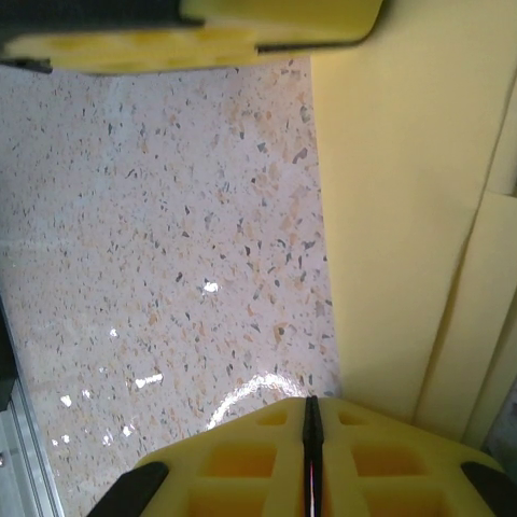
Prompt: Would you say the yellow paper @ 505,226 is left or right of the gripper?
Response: It's right for the yellow paper @ 505,226.

